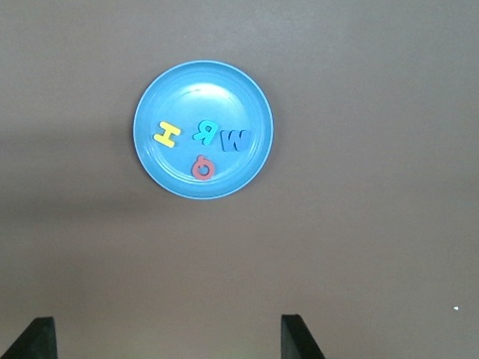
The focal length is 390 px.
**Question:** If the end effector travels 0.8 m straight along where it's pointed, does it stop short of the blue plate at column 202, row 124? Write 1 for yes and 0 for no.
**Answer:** 0

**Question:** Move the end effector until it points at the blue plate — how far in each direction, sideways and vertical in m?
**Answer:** 0.026 m right / 0.095 m up

